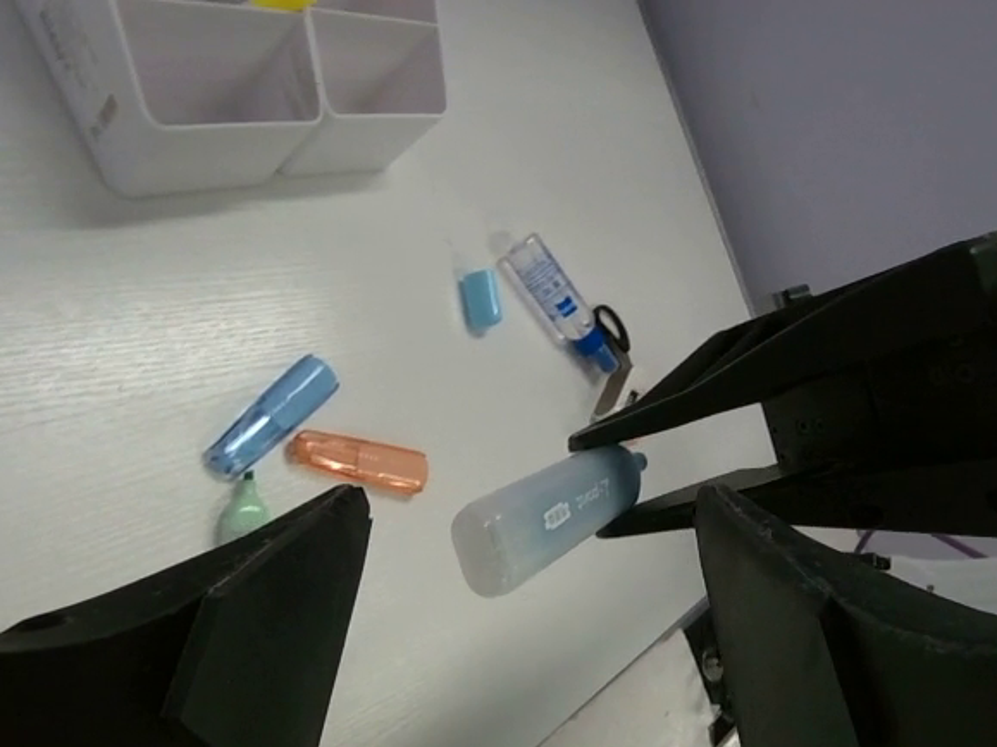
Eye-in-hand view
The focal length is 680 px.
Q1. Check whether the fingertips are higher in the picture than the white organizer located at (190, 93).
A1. No.

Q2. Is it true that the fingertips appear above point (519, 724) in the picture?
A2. Yes.

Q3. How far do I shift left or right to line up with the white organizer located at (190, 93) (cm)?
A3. Left by 18.8cm.

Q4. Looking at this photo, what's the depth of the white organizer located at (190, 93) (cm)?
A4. 35.5cm.

